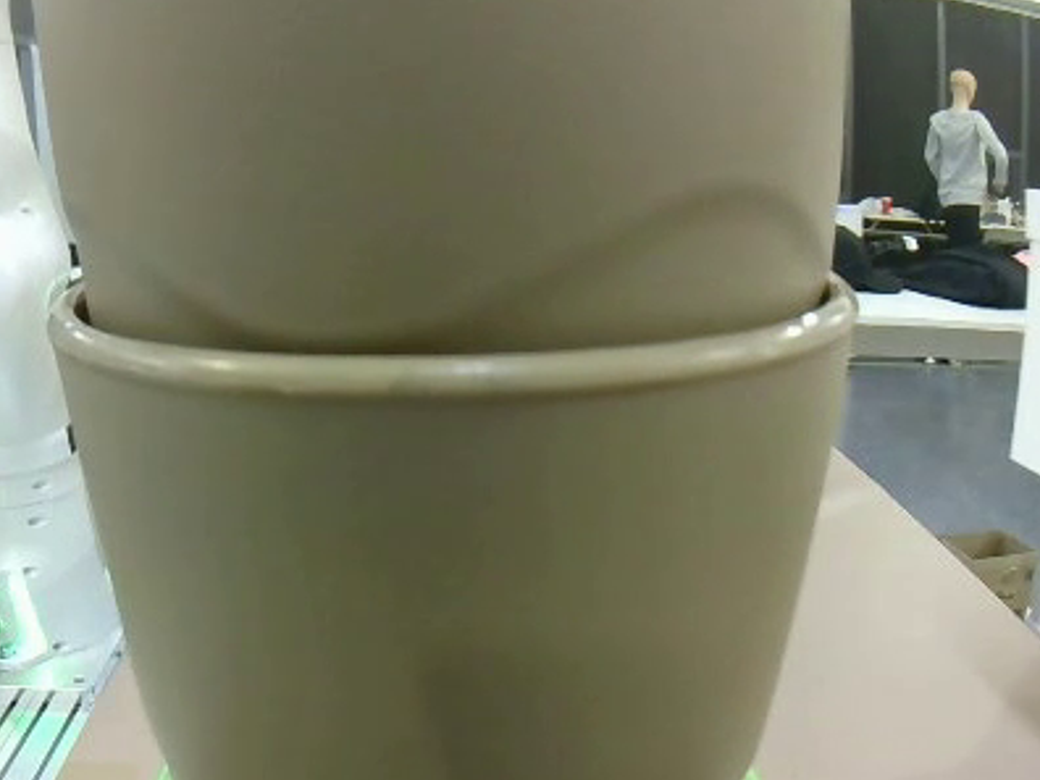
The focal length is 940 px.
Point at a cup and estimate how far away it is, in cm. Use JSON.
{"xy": [455, 607], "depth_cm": 7.1}
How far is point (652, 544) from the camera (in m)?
0.071
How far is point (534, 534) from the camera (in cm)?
6.8
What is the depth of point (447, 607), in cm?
7.1
